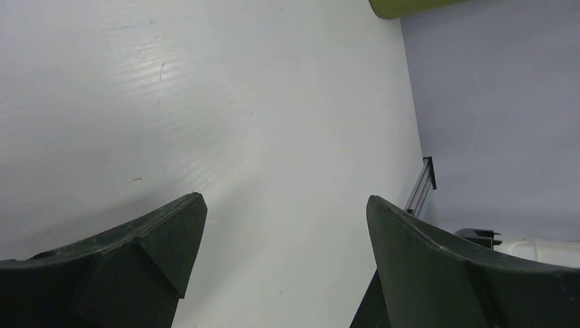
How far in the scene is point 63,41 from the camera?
146 millimetres

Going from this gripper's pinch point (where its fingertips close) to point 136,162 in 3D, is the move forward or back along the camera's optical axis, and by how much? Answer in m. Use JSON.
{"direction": "forward", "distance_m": 0.024}

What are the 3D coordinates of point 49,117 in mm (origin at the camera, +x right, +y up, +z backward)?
(-117, 24, -141)

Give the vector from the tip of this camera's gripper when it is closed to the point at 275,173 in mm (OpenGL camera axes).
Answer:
(-12, 11, -123)

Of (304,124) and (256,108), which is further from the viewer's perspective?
(304,124)

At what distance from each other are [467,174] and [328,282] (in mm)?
569

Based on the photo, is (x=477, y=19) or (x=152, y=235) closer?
(x=152, y=235)

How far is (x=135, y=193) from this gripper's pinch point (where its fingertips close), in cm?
9.1

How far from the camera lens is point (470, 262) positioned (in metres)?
0.066

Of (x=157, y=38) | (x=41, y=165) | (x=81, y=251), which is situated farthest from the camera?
(x=157, y=38)

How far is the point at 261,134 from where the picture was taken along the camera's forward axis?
0.851 ft

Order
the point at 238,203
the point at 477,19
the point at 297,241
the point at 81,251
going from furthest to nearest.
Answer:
the point at 477,19 > the point at 297,241 > the point at 238,203 > the point at 81,251

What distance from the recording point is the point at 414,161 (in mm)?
650

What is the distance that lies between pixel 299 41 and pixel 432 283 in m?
0.285

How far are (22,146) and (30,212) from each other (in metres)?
0.030

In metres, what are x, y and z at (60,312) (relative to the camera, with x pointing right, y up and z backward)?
(-0.048, -0.030, -0.061)

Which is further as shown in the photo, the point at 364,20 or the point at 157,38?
the point at 364,20

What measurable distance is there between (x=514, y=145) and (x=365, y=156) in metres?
0.442

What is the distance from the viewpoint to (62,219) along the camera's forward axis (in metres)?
0.144

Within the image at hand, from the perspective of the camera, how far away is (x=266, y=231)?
0.855ft

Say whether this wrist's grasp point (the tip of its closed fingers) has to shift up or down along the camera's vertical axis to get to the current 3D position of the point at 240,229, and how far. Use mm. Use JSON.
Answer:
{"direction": "down", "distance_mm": 33}

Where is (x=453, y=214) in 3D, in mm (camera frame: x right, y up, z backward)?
(442, -129, -817)

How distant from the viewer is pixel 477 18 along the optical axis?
55.9 centimetres

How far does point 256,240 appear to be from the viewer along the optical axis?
0.251 metres

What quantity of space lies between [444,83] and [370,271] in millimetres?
451

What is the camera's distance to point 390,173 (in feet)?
1.699

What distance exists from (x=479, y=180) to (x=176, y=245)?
0.798 meters
